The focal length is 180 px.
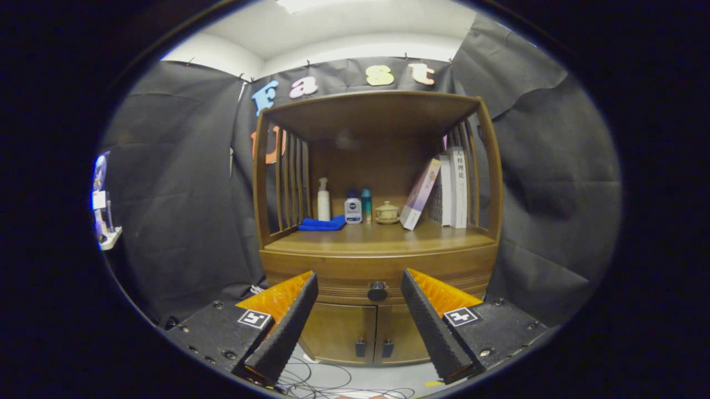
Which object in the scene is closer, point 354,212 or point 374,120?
point 374,120

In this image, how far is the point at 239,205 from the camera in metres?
1.158

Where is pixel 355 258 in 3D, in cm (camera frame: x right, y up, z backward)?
(-0.9, -13.3, -34.9)

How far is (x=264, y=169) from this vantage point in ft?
1.401

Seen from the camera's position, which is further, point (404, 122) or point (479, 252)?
point (404, 122)

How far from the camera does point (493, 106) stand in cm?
70.5

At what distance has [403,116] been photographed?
1.666ft

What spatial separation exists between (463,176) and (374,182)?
46.6 centimetres

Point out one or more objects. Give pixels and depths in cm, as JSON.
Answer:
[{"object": "saucer", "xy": [387, 221], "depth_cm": 70.9}]

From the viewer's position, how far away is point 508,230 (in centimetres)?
77.0

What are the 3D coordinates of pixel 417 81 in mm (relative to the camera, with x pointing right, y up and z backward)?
(423, 1005, -957)

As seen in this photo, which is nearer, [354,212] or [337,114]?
[337,114]

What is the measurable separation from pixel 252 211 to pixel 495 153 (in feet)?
4.917

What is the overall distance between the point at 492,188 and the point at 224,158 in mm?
1499

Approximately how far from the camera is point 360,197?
838mm

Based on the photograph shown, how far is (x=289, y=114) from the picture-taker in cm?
44.3

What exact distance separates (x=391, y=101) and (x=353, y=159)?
0.509m

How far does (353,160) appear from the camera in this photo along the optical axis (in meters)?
0.887
